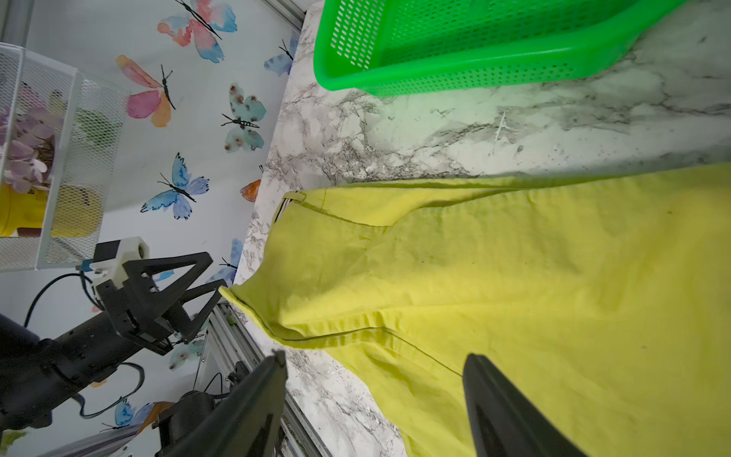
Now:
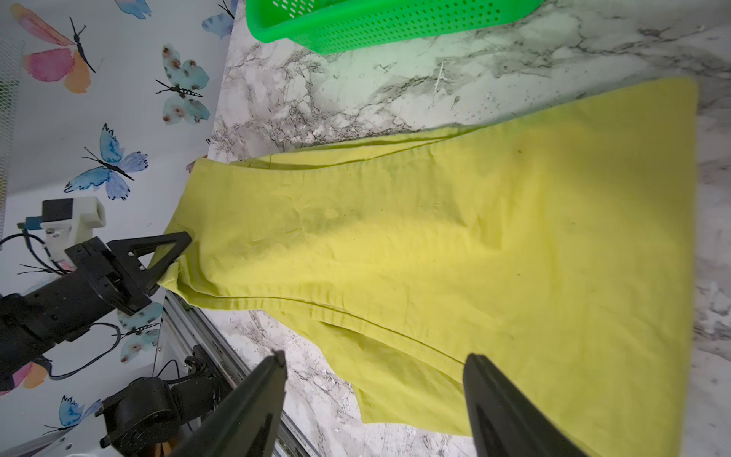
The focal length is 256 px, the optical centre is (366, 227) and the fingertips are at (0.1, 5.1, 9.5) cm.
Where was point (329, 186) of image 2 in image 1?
[401, 227]
